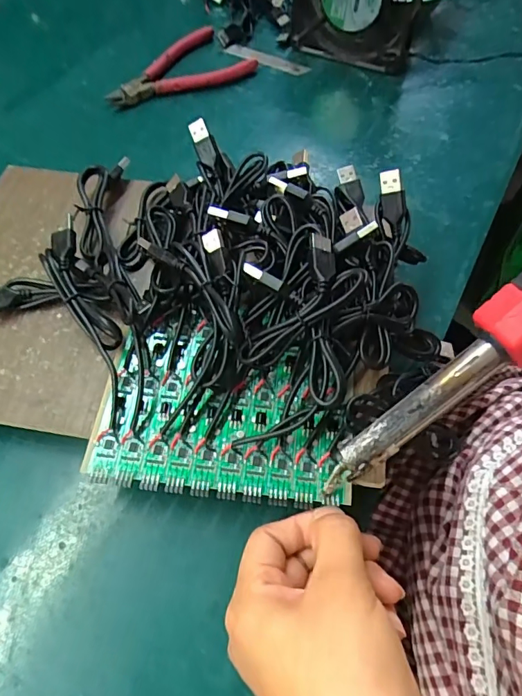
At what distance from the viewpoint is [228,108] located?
44.7 centimetres

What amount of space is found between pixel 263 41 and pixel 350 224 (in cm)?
34.5

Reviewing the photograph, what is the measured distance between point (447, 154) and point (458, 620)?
1.216ft

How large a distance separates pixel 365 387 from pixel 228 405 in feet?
0.263

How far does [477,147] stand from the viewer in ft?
1.385

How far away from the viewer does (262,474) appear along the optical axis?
0.808ft

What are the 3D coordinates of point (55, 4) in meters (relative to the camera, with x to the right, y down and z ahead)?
(-0.285, -0.477, 0.644)

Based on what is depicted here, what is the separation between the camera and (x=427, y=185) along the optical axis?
39.6 cm

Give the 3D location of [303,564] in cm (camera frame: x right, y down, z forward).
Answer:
(2.1, 10.8, 23.2)

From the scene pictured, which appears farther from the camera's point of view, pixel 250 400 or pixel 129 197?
pixel 129 197

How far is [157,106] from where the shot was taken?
445 millimetres

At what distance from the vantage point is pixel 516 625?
0.744 ft

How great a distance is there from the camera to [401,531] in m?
0.405

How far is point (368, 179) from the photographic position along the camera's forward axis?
0.398m

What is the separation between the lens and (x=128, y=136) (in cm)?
42.8

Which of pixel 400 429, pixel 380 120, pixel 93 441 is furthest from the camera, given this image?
pixel 380 120

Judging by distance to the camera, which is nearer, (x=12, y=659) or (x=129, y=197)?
(x=12, y=659)

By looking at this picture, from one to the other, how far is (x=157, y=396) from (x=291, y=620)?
0.136 meters

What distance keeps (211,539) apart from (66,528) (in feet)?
0.271

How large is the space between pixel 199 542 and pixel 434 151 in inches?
14.98

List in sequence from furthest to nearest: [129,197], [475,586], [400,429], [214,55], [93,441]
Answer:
[214,55], [129,197], [475,586], [93,441], [400,429]

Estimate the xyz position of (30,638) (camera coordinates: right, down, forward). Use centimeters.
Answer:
(-11.6, 14.7, 23.4)
